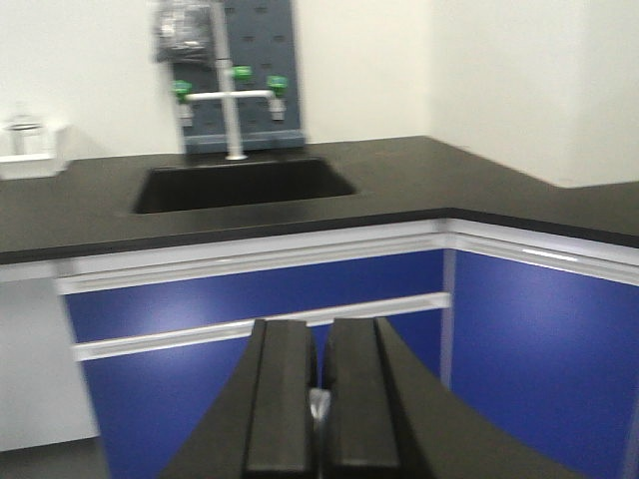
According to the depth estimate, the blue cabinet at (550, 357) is 97.8 cm from the camera.
